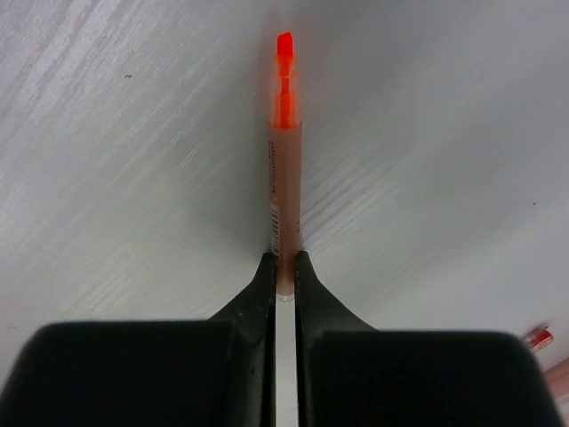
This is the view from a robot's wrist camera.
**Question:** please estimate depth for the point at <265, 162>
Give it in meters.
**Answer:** 0.124 meters

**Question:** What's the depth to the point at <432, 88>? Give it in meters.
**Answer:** 0.120 meters

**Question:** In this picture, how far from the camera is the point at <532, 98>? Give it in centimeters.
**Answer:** 12.9 centimeters

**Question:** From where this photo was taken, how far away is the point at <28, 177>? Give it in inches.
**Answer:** 4.5 inches

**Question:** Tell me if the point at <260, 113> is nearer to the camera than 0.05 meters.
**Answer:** no

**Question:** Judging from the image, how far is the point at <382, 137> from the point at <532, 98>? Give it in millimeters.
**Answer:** 58 millimeters

